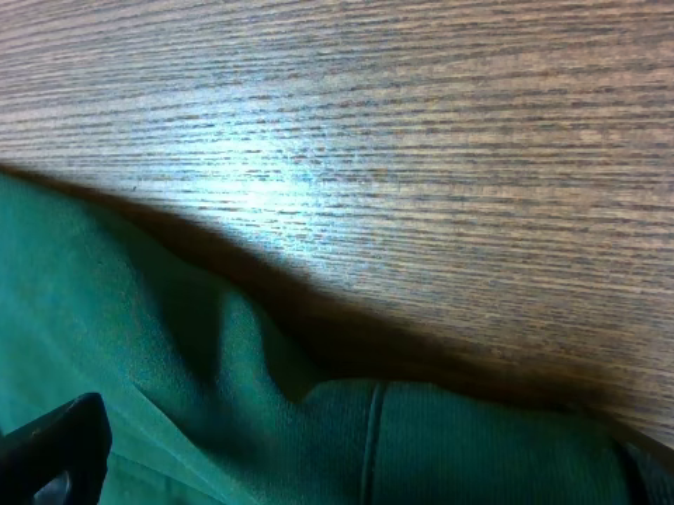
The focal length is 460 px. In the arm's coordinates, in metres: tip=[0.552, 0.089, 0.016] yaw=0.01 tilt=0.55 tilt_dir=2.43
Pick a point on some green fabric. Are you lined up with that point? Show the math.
Green fabric: pixel (51, 309)
Spot straight below the gripper: (351, 404)
Gap right in the picture ≈ -0.120 m
Gap up in the picture ≈ 0.008 m
Picture right, in the arm's axes = (cos(yaw), sin(yaw)) = (cos(0.01), sin(0.01)) = (1.000, 0.010)
Picture up, in the arm's axes = (-sin(yaw), cos(yaw)) = (-0.010, 1.000)
Move = gap right × picture right + gap up × picture up = -0.120 × (1.000, 0.010) + 0.008 × (-0.010, 1.000) = (-0.120, 0.007) m
Target = tip + move = (0.552, 0.089) + (-0.120, 0.007) = (0.432, 0.096) m
Distance to move = √((-0.120)² + 0.007²) = 0.120 m
Lined up (within 0.02 m)? 0.120 ≥ 0.02, so no
